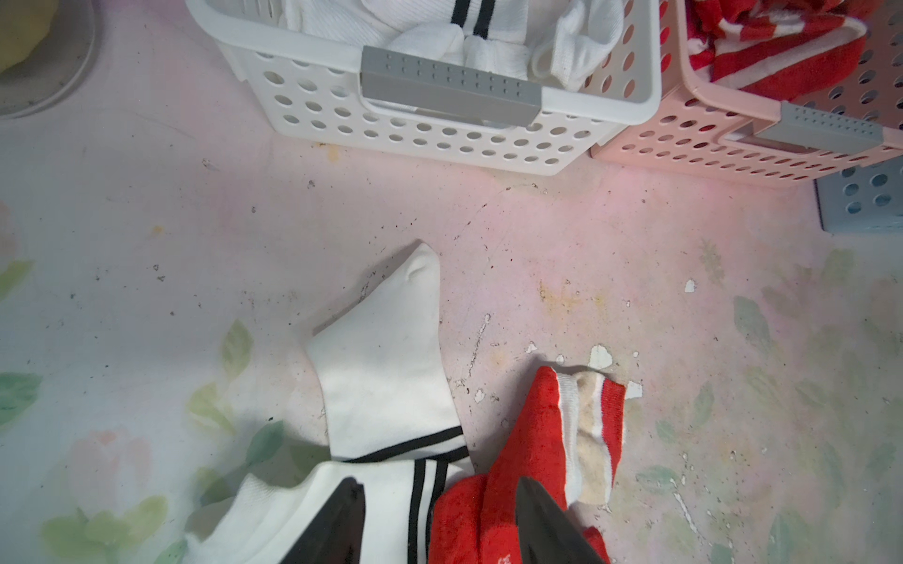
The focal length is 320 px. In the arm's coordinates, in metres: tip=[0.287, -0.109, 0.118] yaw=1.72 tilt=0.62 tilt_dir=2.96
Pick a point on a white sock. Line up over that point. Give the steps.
White sock: at (381, 381)
Going straight down, the gripper lands at: (403, 408)
Error right in the image: about -0.014 m
Error up in the image: about 0.016 m
Image right, in the arm's axes = (cos(yaw), sin(yaw)) = (cos(1.72), sin(1.72)) = (-0.149, 0.989)
Image up, in the arm's axes = (-sin(yaw), cos(yaw)) = (-0.989, -0.149)
Move = error right * image right + error up * image up = -0.014 * (-0.149, 0.989) + 0.016 * (-0.989, -0.149) = (-0.014, -0.016) m
Target = tip + move = (0.287, -0.109) + (-0.014, -0.016) = (0.273, -0.125) m
Distance to move = sqrt((-0.014)^2 + (-0.016)^2) = 0.021 m
Lined up already (within 0.02 m)? 0.021 >= 0.02, so no
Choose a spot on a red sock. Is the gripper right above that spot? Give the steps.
Red sock: at (522, 429)
Going straight down, the gripper lands at: (403, 408)
Error right in the image: about 0.070 m
Error up in the image: about -0.011 m
Image right, in the arm's axes = (cos(yaw), sin(yaw)) = (cos(1.72), sin(1.72)) = (-0.149, 0.989)
Image up, in the arm's axes = (-sin(yaw), cos(yaw)) = (-0.989, -0.149)
Move = error right * image right + error up * image up = 0.070 * (-0.149, 0.989) + (-0.011) * (-0.989, -0.149) = (0.000, 0.071) m
Target = tip + move = (0.287, -0.109) + (0.000, 0.071) = (0.287, -0.038) m
Distance to move = sqrt(0.000^2 + 0.071^2) = 0.071 m
Lined up (within 0.02 m)? 0.071 >= 0.02, so no
